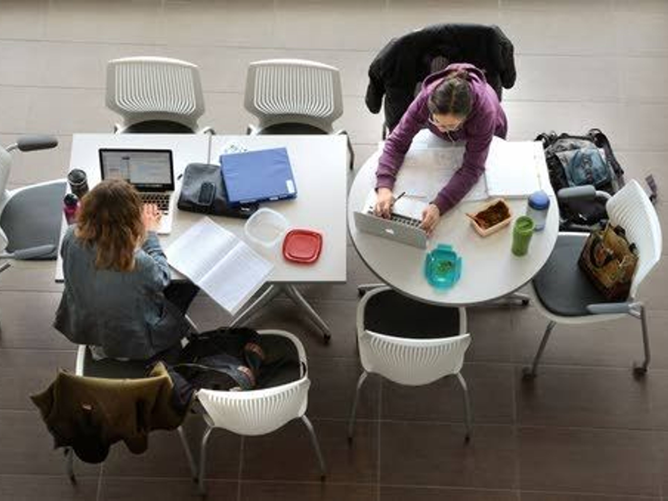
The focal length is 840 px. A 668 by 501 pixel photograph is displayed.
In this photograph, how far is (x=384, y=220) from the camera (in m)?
3.38

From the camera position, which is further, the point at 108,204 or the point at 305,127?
the point at 305,127

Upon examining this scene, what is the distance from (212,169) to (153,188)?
0.26 meters

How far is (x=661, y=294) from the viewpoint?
4.23 meters

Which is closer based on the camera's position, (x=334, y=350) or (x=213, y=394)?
(x=213, y=394)

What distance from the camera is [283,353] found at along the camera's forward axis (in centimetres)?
359

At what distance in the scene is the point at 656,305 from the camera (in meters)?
4.20

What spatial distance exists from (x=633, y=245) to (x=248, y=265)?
62.9 inches

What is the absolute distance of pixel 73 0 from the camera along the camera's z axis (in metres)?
5.07

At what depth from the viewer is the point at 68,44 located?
4.95m

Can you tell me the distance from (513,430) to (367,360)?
883mm

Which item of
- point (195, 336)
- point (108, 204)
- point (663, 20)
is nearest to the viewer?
point (108, 204)

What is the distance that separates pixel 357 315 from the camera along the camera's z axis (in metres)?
3.57

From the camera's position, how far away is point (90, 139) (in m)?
3.74

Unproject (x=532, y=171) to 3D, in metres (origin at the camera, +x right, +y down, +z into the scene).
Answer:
(0.85, -0.34, 3.60)

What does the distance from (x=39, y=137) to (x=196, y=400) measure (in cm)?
154

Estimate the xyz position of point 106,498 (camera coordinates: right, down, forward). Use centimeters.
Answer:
(-101, 110, 371)

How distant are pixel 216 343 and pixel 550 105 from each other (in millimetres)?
2458

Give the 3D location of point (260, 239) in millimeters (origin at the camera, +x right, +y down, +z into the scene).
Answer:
(-306, -47, 3500)

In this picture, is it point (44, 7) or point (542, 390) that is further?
point (44, 7)

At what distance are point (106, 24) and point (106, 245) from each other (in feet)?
8.11

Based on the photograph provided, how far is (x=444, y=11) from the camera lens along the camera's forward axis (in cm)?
507

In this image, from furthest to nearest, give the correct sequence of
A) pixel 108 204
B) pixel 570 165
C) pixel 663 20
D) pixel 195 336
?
pixel 663 20 > pixel 570 165 > pixel 195 336 > pixel 108 204
